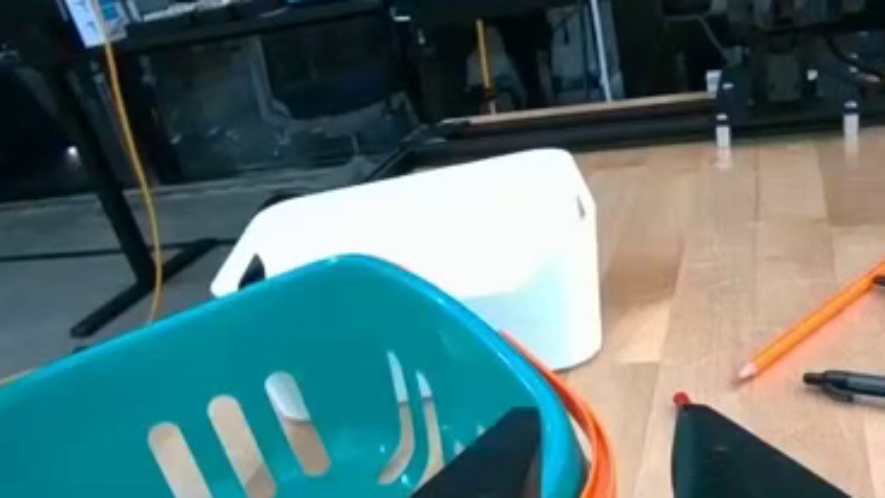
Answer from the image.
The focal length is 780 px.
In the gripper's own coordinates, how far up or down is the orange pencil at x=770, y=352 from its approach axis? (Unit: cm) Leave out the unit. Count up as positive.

-9.8

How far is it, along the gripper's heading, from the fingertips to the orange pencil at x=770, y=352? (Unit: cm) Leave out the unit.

26.2

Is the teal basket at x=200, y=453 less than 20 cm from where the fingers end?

no

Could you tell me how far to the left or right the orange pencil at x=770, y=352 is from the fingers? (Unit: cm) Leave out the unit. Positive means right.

10.4

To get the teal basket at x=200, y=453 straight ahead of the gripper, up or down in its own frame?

down

